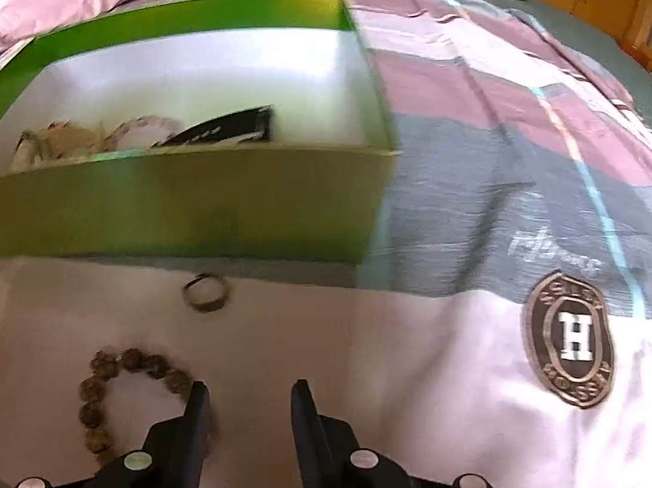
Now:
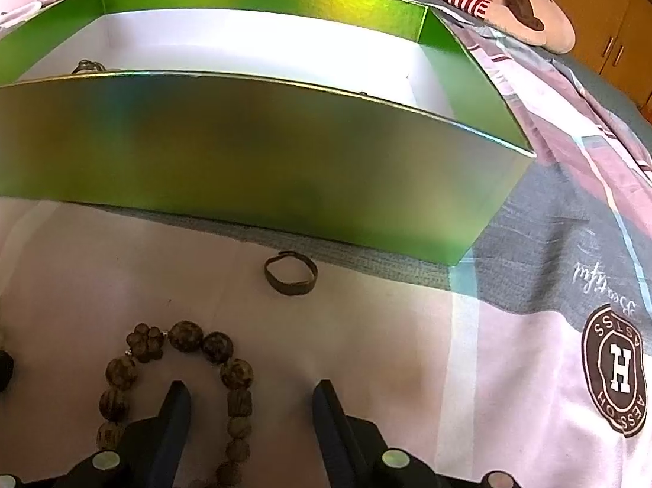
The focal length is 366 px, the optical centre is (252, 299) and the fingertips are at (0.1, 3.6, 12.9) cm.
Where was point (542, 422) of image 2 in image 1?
[462, 407]
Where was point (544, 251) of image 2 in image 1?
[476, 225]
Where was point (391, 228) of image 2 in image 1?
[298, 239]
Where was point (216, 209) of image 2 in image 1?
[147, 246]
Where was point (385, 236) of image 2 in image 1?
[294, 246]
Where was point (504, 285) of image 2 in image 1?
[421, 270]
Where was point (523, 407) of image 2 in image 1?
[437, 393]
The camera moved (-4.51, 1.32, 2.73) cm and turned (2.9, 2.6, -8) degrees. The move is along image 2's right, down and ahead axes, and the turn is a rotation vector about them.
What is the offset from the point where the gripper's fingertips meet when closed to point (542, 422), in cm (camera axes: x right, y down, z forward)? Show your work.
In image 1: (462, 407)
Lens distortion: too large to triangulate
Depth by eye ≈ 11.6 cm
Right of the camera ≈ 12.8 cm
Down from the camera ≈ 5.5 cm
Offset = (right, down, depth) − fingertips = (12.8, 5.5, 11.6) − (0.1, 3.6, 12.9) = (12.7, 1.9, -1.3) cm
Would closing now pinch that exact spot? no
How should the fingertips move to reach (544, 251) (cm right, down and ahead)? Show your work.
In image 1: (476, 225)
Lens distortion: too large to triangulate
Depth by eye ≈ 16.3 cm
Right of the camera ≈ 17.2 cm
Down from the camera ≈ -2.8 cm
Offset = (right, down, depth) − fingertips = (17.2, -2.8, 16.3) − (0.1, 3.6, 12.9) = (17.1, -6.4, 3.4) cm
Would closing now pinch that exact spot? no
